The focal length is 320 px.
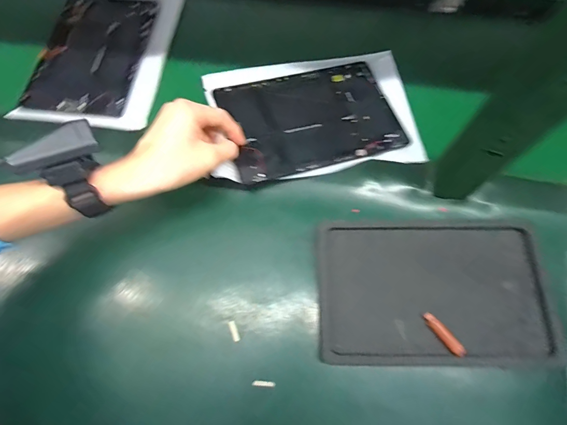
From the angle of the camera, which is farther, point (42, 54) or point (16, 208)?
point (42, 54)

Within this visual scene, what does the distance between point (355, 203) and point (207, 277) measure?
217 millimetres

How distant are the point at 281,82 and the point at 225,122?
136mm

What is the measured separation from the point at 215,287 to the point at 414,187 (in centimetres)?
28.8

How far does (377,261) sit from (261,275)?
14.7 centimetres

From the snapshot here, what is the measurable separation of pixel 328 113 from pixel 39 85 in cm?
44.3

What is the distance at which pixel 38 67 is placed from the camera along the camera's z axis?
499 millimetres

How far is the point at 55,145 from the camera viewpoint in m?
0.28

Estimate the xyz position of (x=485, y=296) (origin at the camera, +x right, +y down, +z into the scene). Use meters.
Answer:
(0.225, 0.094, 0.353)

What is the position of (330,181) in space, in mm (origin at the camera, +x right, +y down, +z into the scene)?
(61, -41, 410)

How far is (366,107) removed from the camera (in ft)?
1.48

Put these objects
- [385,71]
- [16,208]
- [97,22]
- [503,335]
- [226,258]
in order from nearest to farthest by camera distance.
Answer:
[16,208], [503,335], [226,258], [385,71], [97,22]

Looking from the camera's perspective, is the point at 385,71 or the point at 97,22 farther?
the point at 97,22

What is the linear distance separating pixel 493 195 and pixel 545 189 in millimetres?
64

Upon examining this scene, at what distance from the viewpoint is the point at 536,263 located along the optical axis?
0.36 metres

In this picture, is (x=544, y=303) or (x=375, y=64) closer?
(x=544, y=303)

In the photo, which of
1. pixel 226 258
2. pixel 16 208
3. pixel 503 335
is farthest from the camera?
pixel 226 258

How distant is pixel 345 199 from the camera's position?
1.326ft

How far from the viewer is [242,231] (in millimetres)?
420

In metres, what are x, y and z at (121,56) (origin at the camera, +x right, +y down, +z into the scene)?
(-0.258, -0.248, 0.503)

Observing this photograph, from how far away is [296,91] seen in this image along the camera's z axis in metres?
0.45

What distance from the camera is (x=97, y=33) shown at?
51.8cm

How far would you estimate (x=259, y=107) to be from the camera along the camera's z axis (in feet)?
1.42
